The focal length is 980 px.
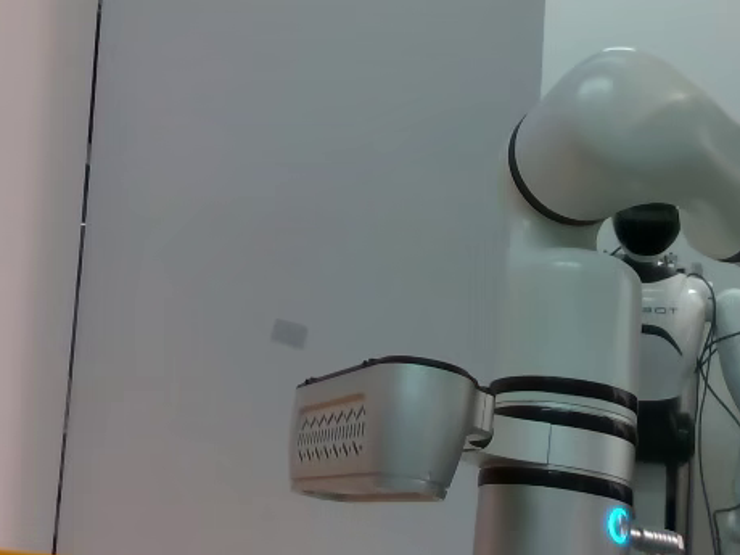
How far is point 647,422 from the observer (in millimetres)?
2363

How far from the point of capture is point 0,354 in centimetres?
79.6

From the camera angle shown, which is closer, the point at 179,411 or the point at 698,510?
the point at 179,411

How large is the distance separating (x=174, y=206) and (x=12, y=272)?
15.6cm

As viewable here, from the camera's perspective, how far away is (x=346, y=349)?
2.778ft

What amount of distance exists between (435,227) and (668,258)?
5.553 ft

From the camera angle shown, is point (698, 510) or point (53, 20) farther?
point (698, 510)

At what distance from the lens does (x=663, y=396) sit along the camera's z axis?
92.39 inches

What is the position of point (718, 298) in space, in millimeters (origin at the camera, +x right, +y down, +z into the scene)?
(819, 49, 2346)

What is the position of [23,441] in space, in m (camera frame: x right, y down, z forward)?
(-0.293, 0.139, 0.827)

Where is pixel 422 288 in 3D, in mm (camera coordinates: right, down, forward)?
(45, 10, 841)

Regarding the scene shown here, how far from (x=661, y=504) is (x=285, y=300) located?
1891 mm

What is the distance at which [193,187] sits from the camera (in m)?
0.891

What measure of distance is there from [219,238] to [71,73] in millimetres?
204

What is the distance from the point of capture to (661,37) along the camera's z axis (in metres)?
2.764

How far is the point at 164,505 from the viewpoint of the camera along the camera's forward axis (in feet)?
2.820

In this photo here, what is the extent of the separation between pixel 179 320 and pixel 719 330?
5.763ft

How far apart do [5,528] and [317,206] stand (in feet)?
1.232

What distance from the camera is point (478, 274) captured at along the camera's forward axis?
0.833 m

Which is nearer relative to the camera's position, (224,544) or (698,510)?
(224,544)

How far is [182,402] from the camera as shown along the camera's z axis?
86.8 cm
